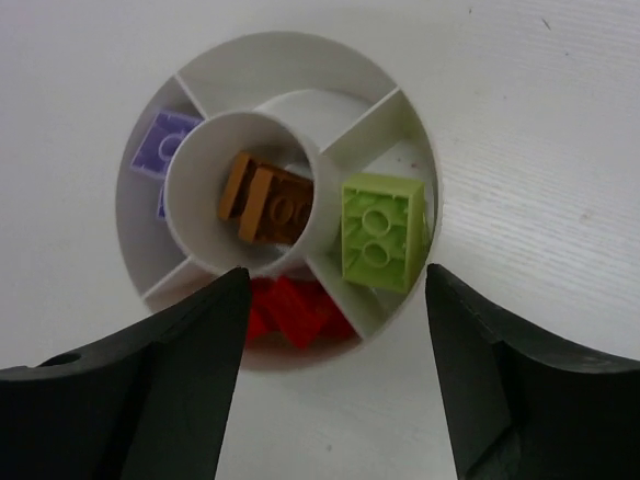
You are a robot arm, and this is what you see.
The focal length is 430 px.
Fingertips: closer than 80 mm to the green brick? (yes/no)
Yes.
